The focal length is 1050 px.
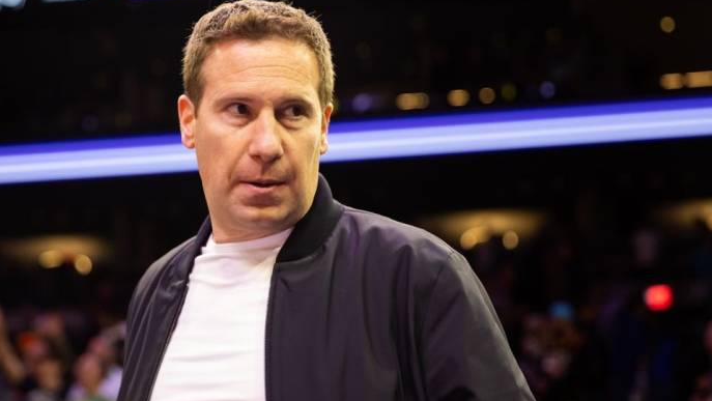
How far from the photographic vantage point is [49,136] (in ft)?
25.3

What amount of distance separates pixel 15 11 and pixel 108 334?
2433mm

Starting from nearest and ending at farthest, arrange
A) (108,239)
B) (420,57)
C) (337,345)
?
(337,345) → (420,57) → (108,239)

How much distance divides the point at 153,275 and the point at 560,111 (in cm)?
530

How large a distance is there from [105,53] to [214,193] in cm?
960

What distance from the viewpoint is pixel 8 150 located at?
7.83m

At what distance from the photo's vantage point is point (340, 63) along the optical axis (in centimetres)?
996

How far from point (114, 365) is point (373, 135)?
2.34 meters

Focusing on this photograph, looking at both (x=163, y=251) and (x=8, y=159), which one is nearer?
(x=8, y=159)

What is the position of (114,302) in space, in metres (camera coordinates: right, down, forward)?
(-2.00, 0.84, 8.63)

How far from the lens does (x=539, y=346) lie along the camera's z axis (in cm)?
574

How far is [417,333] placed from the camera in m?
1.59

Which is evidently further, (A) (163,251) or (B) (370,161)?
(A) (163,251)

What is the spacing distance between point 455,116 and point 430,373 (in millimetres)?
5621

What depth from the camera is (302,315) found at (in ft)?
5.44

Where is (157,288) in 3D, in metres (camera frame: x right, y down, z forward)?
(-0.37, 0.16, 1.94)

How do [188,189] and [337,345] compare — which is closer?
[337,345]

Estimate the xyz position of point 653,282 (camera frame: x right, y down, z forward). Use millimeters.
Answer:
(1887, 519, 6679)

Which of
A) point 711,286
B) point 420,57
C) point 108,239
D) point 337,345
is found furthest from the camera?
point 108,239

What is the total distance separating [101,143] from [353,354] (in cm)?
637

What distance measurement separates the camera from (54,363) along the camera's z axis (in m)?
6.65

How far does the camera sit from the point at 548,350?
18.7ft

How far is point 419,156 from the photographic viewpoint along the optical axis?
23.6 feet
